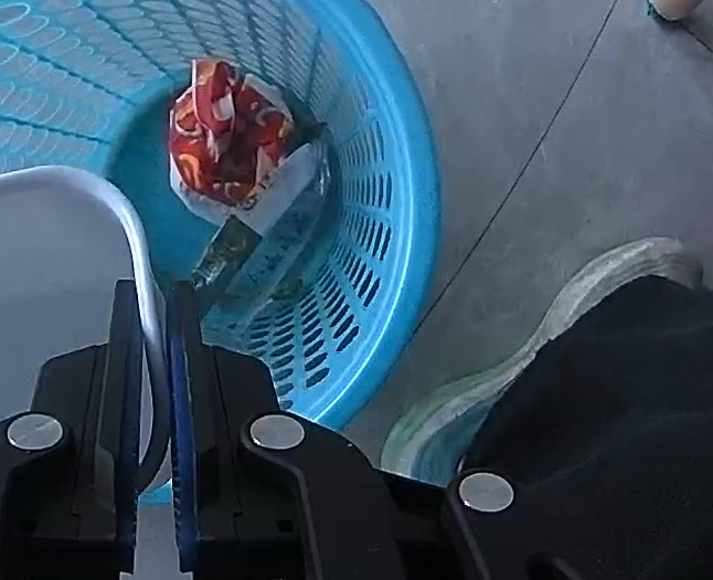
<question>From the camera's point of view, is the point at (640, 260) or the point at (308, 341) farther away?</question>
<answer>The point at (640, 260), I'd say.</answer>
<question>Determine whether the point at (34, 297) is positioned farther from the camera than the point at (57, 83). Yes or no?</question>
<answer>No.</answer>
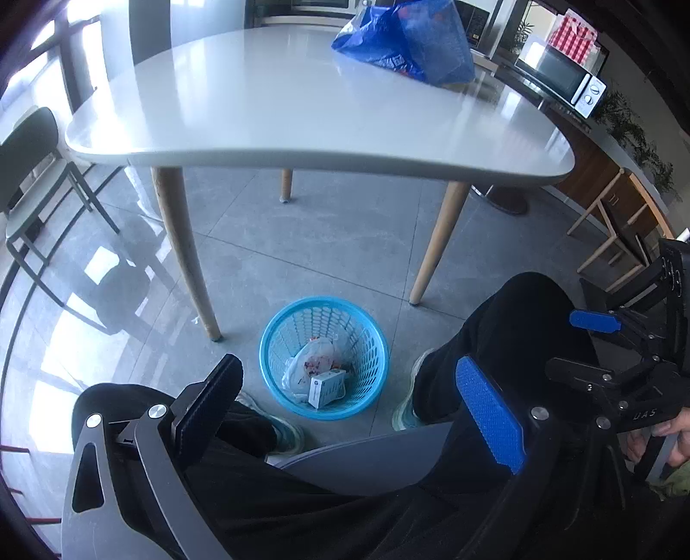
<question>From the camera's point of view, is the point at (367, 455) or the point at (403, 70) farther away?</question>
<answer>The point at (367, 455), I'd say.</answer>
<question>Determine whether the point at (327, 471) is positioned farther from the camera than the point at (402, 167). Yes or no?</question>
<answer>Yes.</answer>
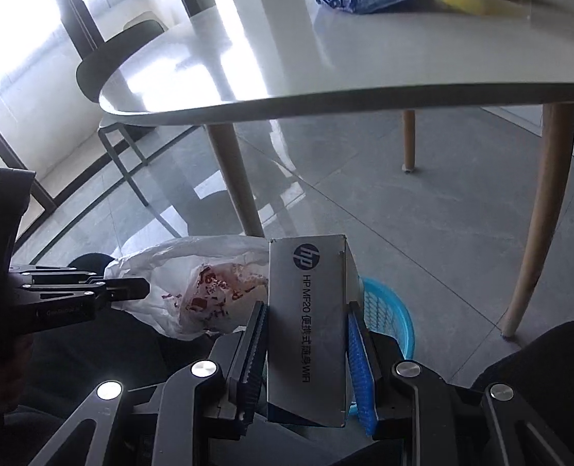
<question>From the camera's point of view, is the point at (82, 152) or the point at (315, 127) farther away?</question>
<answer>The point at (82, 152), I'd say.</answer>
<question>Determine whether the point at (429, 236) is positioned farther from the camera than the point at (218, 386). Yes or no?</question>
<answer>Yes.</answer>
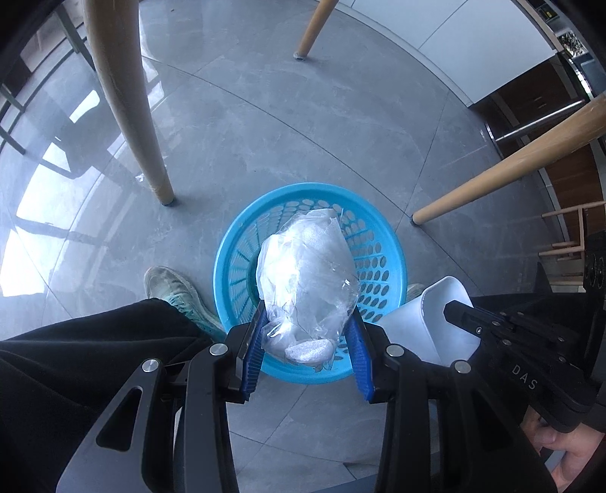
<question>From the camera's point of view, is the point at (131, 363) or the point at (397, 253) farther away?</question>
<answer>The point at (397, 253), I'd say.</answer>
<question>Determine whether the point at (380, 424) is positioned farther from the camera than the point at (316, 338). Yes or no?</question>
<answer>Yes.</answer>
